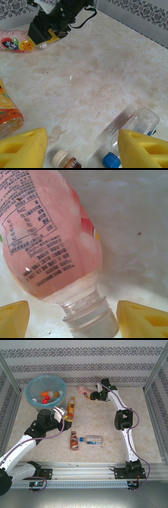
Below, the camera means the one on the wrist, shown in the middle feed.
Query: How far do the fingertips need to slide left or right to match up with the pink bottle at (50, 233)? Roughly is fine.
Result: It comes to 1 cm left.
